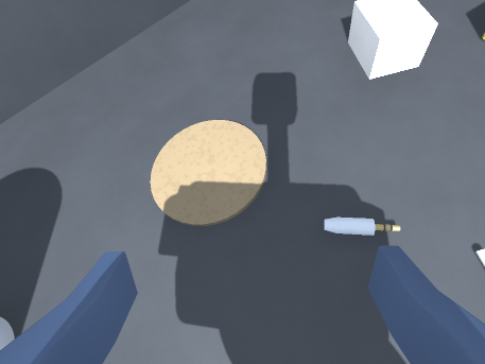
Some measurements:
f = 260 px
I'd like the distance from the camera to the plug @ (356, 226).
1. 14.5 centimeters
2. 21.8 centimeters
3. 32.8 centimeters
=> 1. 14.5 centimeters
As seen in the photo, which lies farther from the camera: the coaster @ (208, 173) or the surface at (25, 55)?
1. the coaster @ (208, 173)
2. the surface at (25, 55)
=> 2. the surface at (25, 55)
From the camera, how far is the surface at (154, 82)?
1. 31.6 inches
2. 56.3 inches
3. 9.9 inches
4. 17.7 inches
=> 3. 9.9 inches
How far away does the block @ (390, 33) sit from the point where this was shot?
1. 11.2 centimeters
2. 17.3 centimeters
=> 2. 17.3 centimeters
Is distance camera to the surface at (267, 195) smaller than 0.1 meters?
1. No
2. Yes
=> 1. No
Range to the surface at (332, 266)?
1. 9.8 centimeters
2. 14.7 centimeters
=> 2. 14.7 centimeters
